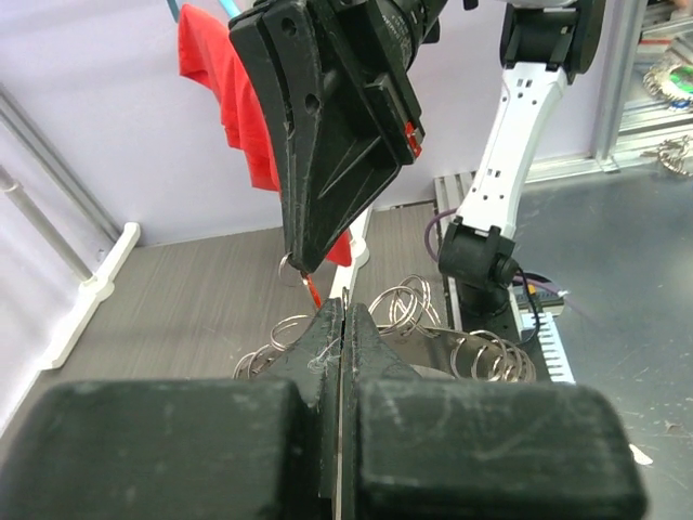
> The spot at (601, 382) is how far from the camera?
48.7 cm
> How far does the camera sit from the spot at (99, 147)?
81.3 cm
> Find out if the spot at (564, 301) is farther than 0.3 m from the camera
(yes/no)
yes
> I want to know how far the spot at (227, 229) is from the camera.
94.9 cm
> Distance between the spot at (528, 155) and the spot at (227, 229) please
66.9 cm
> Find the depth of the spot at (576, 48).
43.9 cm
